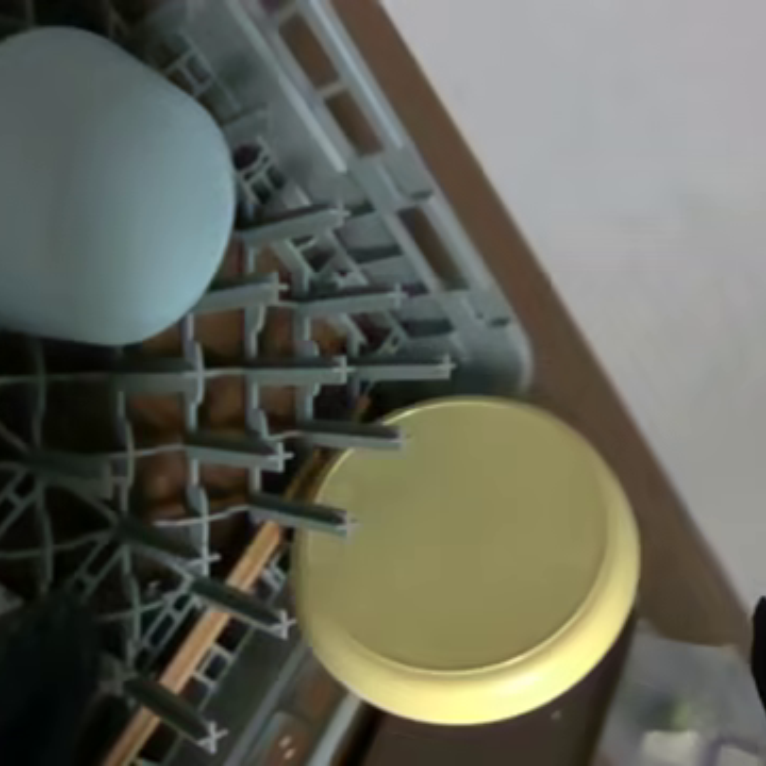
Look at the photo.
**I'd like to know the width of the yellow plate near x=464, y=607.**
Around 0.172 m

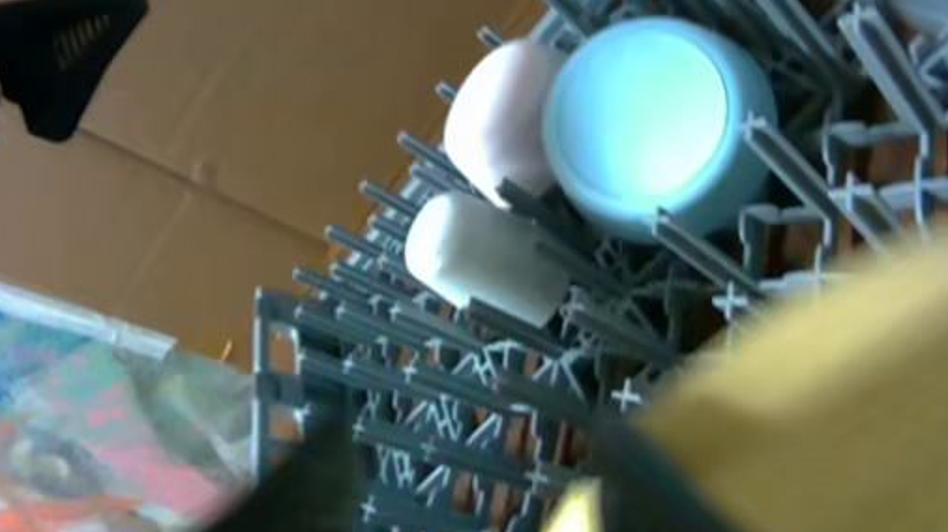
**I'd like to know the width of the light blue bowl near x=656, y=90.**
Around 0.099 m

